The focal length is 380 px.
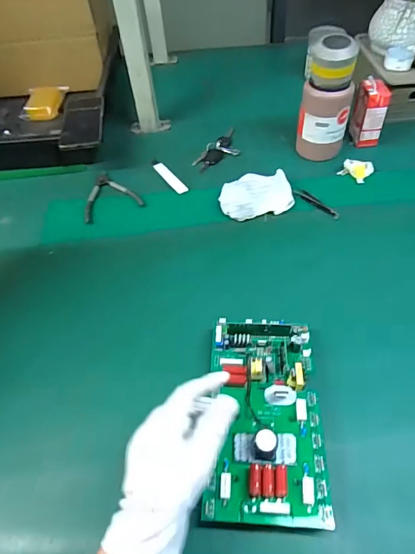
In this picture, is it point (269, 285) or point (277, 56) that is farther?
point (277, 56)

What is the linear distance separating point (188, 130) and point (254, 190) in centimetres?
28.2

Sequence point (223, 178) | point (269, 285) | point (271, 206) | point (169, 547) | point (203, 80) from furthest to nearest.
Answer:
point (203, 80), point (223, 178), point (271, 206), point (269, 285), point (169, 547)

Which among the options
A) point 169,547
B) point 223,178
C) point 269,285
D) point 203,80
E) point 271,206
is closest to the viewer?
point 169,547

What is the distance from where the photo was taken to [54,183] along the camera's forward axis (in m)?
0.77

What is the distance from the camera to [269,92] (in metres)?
0.99

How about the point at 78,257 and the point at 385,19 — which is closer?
the point at 78,257

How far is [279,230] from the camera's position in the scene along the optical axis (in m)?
0.65

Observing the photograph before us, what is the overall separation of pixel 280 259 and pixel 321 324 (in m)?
0.12

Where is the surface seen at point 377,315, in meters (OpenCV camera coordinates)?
(0.240, 0.054, 0.545)

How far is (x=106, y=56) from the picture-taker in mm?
928

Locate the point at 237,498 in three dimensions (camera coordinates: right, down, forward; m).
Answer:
(0.030, 0.219, 0.380)

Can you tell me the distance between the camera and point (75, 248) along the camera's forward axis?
0.65 meters

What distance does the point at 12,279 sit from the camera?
60.9 cm

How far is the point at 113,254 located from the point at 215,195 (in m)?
0.22

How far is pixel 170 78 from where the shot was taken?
1.02 m

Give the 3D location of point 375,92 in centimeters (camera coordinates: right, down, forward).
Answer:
(30.5, -33.3, 69.7)

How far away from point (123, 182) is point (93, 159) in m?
0.13

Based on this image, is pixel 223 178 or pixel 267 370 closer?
pixel 267 370

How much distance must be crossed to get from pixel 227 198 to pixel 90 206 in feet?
0.82

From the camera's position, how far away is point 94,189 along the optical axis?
2.423 feet

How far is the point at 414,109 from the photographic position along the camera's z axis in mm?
794

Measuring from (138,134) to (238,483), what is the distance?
0.74 m
